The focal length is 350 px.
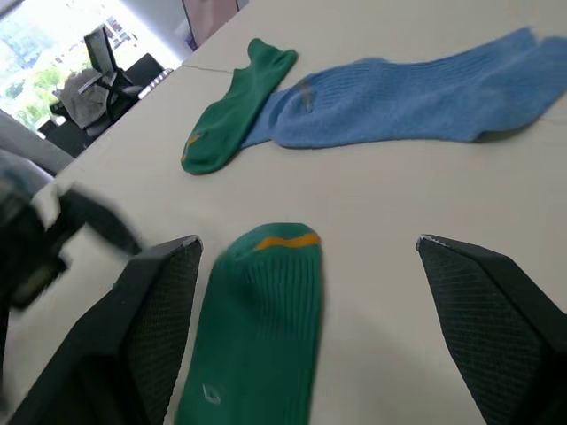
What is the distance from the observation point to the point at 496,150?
18.1 cm

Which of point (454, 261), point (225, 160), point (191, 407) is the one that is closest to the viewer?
point (454, 261)

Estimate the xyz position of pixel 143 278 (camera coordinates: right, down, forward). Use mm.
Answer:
(-28, 13, 69)

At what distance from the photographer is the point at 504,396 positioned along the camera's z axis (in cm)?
6.6

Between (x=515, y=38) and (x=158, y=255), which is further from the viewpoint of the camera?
(x=515, y=38)

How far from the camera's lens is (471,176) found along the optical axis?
0.585ft

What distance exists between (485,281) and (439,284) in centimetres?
2.2

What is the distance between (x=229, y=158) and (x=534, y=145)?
9.19 inches

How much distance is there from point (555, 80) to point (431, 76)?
73mm

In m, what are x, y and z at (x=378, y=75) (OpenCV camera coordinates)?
(0.073, -0.104, 0.263)

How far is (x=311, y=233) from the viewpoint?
0.684 feet

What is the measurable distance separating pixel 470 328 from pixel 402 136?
16.7 centimetres

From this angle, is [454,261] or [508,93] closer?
[454,261]

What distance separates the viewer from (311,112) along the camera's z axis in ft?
0.941

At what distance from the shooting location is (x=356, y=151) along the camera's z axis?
23.8 cm

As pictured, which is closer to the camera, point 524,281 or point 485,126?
point 524,281

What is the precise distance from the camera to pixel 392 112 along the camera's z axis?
23.8 cm

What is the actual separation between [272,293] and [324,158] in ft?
0.364

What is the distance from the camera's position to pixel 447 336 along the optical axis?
0.088 meters

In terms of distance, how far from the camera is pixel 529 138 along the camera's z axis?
17.5 centimetres

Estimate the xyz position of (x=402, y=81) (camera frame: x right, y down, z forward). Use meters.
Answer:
(0.086, -0.094, 0.249)

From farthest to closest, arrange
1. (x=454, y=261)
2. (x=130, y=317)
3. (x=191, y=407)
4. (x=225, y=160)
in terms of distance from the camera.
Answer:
(x=225, y=160) > (x=191, y=407) > (x=454, y=261) > (x=130, y=317)
